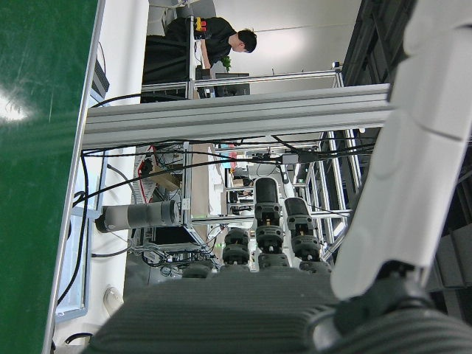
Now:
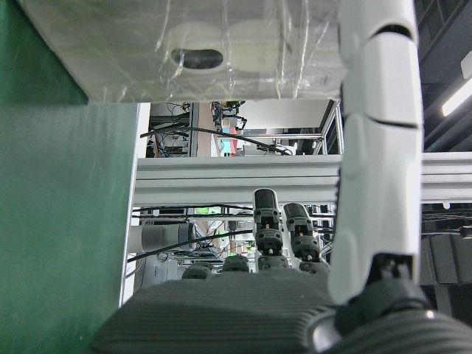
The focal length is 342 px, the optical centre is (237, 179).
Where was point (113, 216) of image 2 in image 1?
[63, 102]
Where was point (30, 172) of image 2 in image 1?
out of view
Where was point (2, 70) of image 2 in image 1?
out of view
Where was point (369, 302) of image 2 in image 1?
on the gripper
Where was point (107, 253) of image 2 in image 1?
[57, 123]
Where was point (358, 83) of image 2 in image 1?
moved
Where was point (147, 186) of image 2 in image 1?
[112, 128]
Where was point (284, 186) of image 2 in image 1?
[222, 122]
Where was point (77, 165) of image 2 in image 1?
[29, 44]
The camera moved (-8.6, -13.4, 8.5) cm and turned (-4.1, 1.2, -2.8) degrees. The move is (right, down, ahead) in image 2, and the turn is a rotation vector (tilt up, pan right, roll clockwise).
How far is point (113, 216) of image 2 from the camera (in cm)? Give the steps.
In image 1: (63, 102)
Lens distortion: small
Corrected for the turn = (63, 102) rotated by (4.1, -1.2, 2.8) degrees = (55, 66)
Disparity in y = 66 − 216 = -150 px
Pixels from centre = 66 − 179 = -113 px
Depth = (focal length × move down − pixels from centre × move ahead) / disparity = (342 × (-13.4) − (-113) × 8.5) / (-150) = (-4582.8 − (-960.5)) / (-150) = -3622.3 / (-150) = 24.1 cm
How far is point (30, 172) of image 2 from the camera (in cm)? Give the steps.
In image 1: out of view, so can't triangulate
Depth by eye ≈ 14.3 cm
